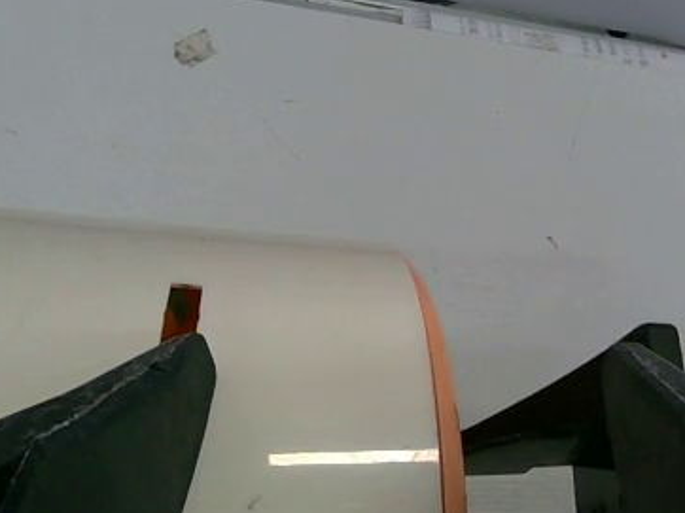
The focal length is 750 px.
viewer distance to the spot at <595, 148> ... 53.7 cm
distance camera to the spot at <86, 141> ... 44.9 cm
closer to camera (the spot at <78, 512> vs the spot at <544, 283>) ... The spot at <78, 512>
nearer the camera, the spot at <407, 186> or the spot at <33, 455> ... The spot at <33, 455>
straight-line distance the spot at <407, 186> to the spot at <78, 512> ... 40.1 cm
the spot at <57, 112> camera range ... 45.3 cm
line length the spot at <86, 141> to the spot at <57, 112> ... 2.4 cm
